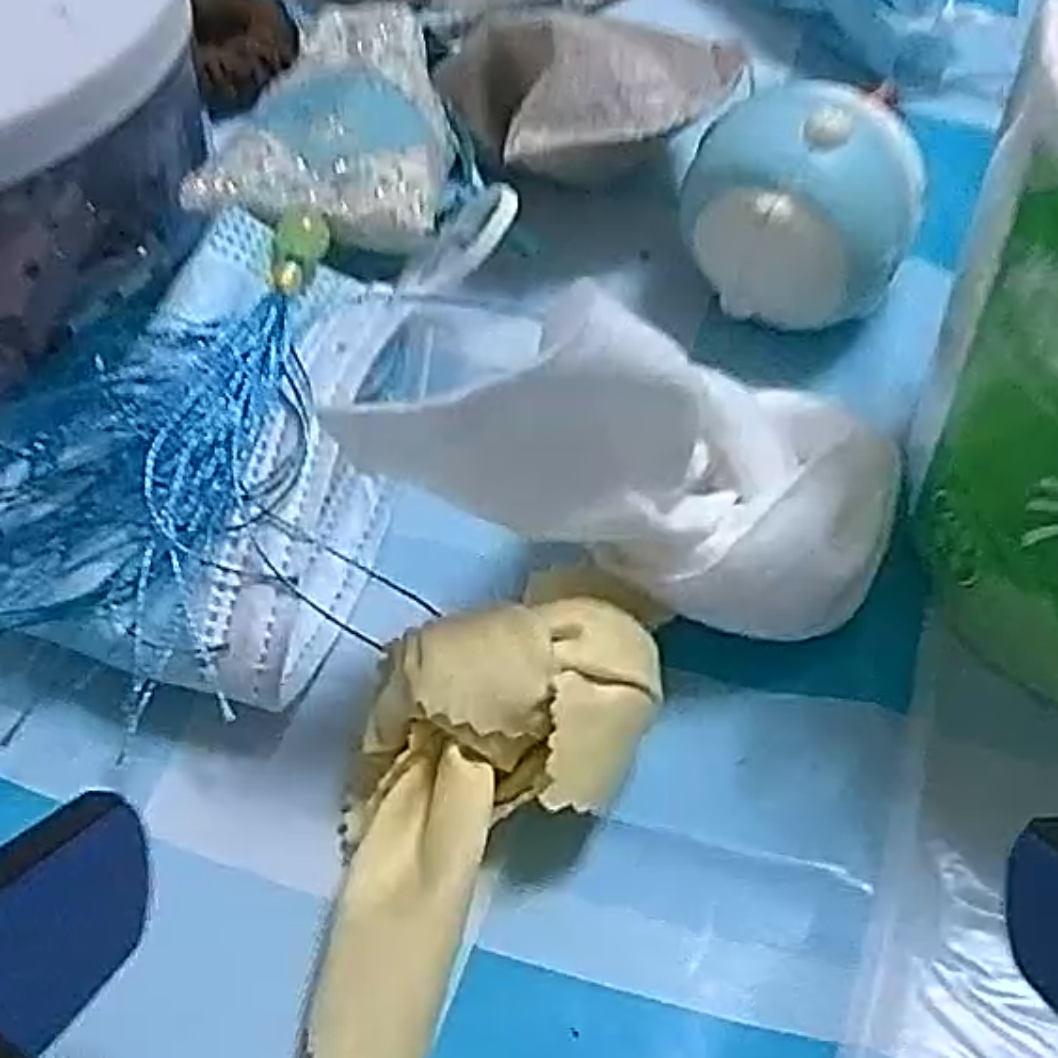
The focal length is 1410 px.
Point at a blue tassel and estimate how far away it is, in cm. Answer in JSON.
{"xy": [149, 467], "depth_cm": 21.4}
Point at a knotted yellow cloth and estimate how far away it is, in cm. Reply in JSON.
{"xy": [488, 740], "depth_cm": 19.5}
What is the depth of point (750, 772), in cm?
21.3
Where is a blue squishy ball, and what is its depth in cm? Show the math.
Location: (799, 194)
Endpoints: (765, 327), (831, 84)
Apparent size = sqrt((831 - 765)^2 + (327 - 84)^2) = 252 px
Physical size: about 4.7 cm
Depth = focal length * physical size / apparent size = 1410 * 4.7 / 252 = 26.3 cm
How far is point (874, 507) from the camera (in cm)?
21.7
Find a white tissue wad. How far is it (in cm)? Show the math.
Location: (723, 467)
Endpoints: (574, 545), (673, 342)
Apparent size = sqrt((673 - 574)^2 + (545 - 342)^2) = 226 px
Physical size: about 3.2 cm
Depth = focal length * physical size / apparent size = 1410 * 3.2 / 226 = 20.0 cm
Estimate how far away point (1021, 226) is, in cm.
18.1
